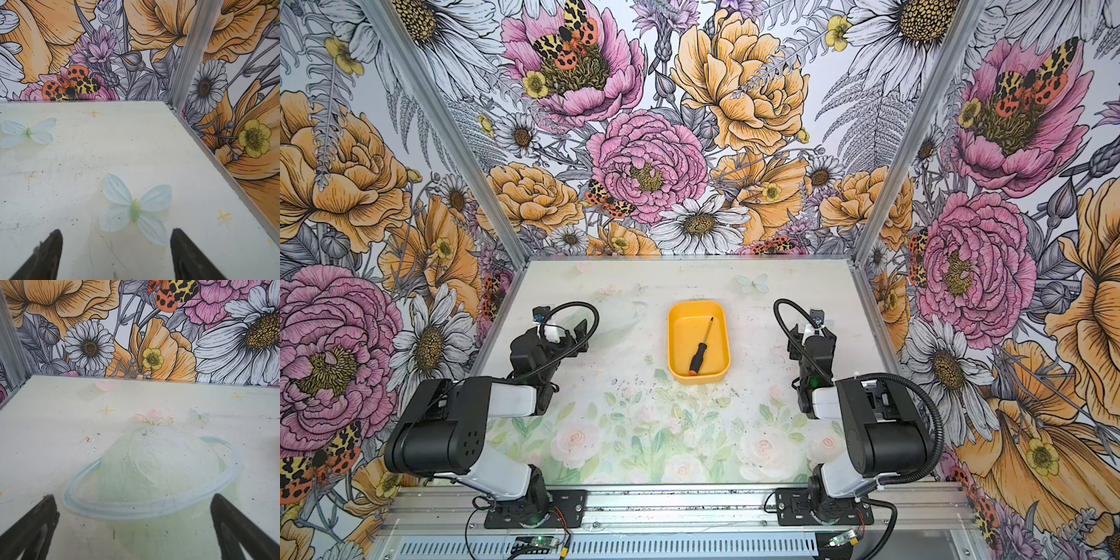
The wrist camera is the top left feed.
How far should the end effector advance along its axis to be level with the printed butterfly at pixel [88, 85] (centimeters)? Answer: 38.8 cm along the approach axis.
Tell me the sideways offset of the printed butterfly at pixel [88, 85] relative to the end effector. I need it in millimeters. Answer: My estimate is 75 mm to the left.
